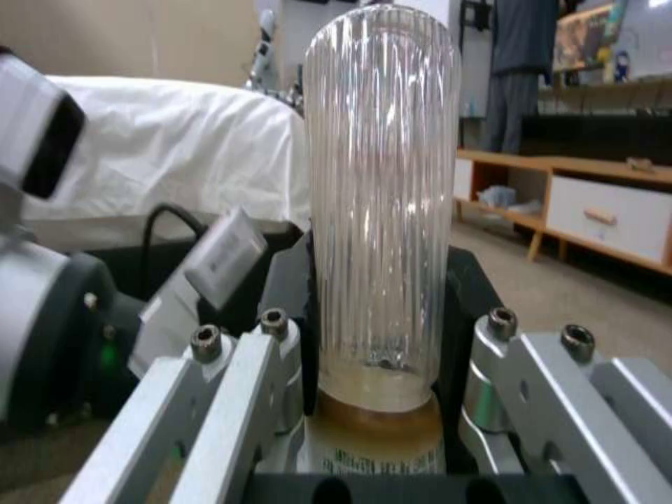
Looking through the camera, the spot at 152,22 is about 3.416 m away.
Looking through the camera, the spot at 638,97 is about 2.394 m away.
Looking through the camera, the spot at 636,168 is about 1.307 m away.
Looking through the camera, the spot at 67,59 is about 3.224 m away.
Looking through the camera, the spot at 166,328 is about 0.187 m away.
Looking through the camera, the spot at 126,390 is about 0.175 m away.
